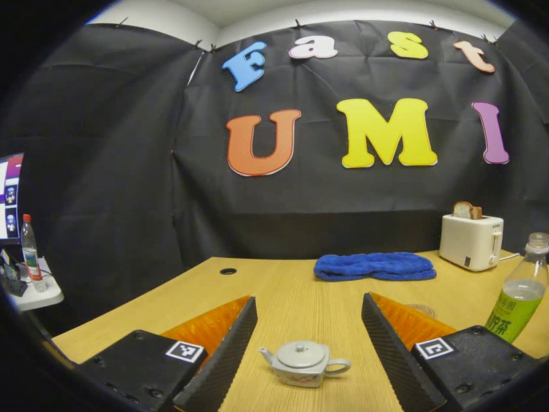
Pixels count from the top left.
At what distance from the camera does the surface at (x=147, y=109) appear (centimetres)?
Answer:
71.8 centimeters
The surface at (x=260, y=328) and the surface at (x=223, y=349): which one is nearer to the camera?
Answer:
the surface at (x=223, y=349)
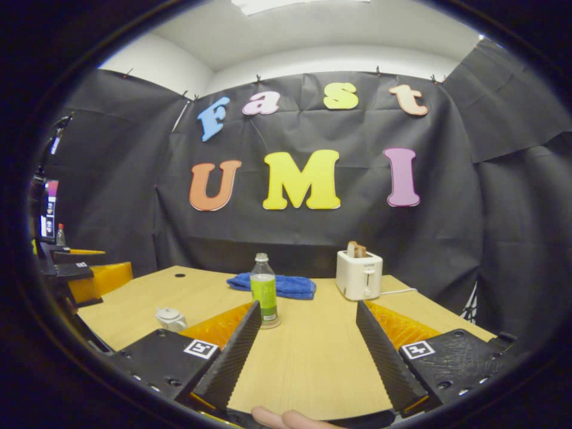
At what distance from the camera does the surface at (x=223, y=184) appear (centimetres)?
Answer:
99.5 centimeters
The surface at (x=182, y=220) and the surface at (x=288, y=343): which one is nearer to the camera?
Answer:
the surface at (x=288, y=343)
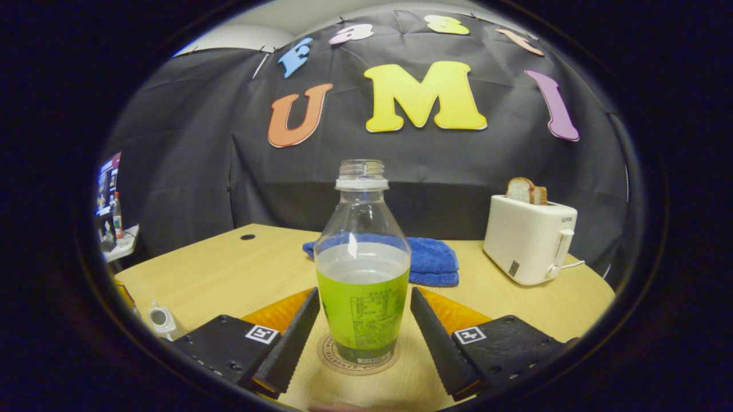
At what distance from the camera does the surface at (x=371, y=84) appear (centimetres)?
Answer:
48.0 centimeters
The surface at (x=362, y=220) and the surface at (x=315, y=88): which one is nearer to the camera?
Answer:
the surface at (x=362, y=220)
